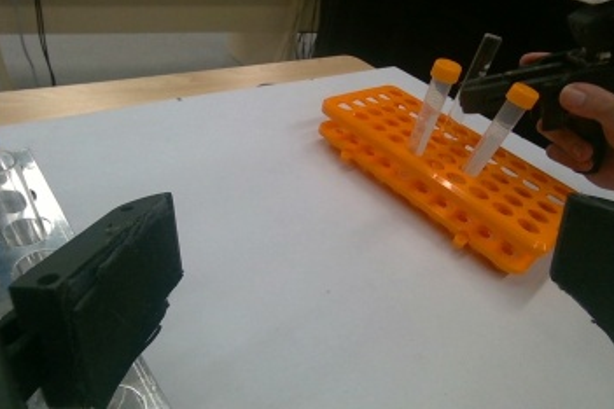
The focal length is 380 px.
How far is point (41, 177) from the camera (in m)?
0.19
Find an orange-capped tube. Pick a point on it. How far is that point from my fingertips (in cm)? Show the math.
Where the fingertips would meet: pixel (358, 206), depth ~ 11.2 cm
Orange-capped tube: pixel (522, 97), depth ~ 28.2 cm
Forward = object depth - fingertip depth = 28.2 - 11.2 = 17.0 cm
Right of the fingertips ~ 13.7 cm
Down from the fingertips ~ -7.8 cm
Total distance = sqrt(forward**2 + right**2 + down**2) = sqrt(17.0**2 + 13.7**2 + (-7.8)**2) = 23.2 cm
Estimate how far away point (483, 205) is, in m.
0.30
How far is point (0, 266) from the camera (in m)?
0.15
